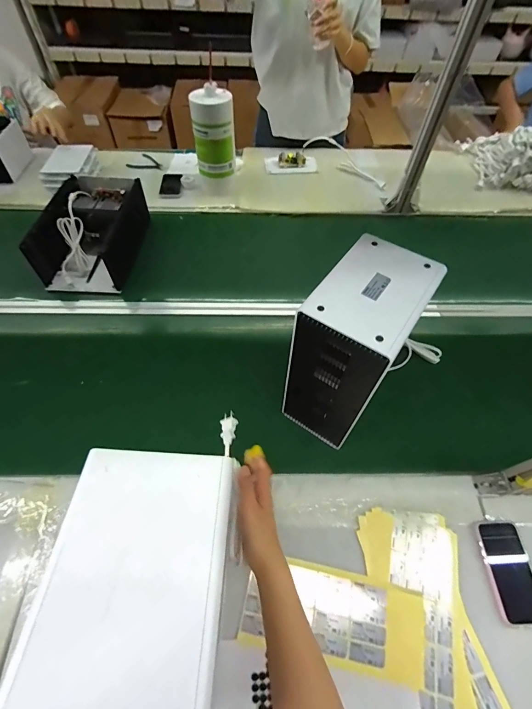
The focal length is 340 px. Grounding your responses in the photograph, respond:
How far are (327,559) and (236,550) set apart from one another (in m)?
0.220

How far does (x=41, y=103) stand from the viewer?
131.5 centimetres

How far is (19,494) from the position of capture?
60.7cm

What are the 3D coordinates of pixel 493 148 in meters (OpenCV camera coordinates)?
(0.853, -0.776, 1.259)

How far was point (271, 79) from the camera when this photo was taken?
116.2 centimetres

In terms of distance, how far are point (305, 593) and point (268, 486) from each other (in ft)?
0.737

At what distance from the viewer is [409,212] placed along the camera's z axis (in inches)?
44.35

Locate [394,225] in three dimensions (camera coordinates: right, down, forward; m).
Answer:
(0.436, -0.439, 1.138)

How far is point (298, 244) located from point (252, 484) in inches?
31.26

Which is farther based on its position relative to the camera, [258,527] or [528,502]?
[528,502]

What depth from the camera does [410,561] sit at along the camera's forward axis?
57.5cm

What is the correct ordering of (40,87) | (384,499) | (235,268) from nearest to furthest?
1. (384,499)
2. (235,268)
3. (40,87)

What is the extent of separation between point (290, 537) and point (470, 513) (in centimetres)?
33.4

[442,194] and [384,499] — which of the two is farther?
[442,194]

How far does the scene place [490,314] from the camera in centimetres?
90.1

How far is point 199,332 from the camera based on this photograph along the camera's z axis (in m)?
0.895

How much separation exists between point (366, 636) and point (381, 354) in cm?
44.6

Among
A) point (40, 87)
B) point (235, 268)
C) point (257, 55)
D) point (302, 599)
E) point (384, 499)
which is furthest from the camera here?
point (40, 87)

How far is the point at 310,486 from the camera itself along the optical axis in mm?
627

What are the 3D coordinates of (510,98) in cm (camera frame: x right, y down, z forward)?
(116.3, -121.8, 159.3)

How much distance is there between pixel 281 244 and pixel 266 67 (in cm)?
64.2

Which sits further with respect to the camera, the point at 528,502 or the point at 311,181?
the point at 311,181

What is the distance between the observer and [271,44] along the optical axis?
1.095m
